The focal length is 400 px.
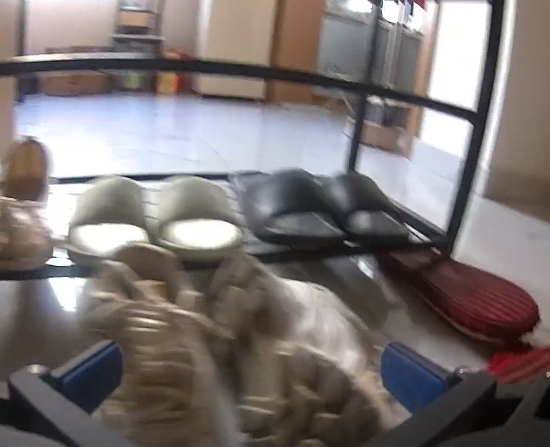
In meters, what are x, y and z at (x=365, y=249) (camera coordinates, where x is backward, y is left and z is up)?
(-0.511, -0.118, -0.033)

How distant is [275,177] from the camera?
0.55 m

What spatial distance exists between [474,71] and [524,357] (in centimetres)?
110.2

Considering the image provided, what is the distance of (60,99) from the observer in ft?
6.91

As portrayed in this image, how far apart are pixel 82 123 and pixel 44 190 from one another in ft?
3.96

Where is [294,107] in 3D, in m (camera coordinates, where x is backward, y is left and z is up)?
(-2.648, -0.137, 0.789)

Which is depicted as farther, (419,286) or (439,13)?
(439,13)

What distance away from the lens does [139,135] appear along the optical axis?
1.28m

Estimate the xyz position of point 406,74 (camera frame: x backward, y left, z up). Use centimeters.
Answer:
(-155.4, -56.0, 63.5)

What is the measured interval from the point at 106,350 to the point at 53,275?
292mm

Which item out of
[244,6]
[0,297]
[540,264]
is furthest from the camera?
[244,6]

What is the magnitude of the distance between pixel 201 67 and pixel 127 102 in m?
2.06

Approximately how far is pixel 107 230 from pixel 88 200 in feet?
0.16

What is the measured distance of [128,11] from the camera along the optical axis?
2.52m

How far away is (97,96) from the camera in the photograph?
7.733ft

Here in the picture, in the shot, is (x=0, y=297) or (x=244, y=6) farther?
(x=244, y=6)

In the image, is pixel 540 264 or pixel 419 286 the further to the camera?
pixel 540 264

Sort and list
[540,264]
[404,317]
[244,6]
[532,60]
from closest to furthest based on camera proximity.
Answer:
[404,317]
[540,264]
[532,60]
[244,6]

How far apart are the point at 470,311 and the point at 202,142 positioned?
1031mm

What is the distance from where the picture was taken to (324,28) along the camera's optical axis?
8.638ft

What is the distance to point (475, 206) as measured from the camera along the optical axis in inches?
40.58

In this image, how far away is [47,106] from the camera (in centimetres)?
182.9

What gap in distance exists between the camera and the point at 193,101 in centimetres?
236.6
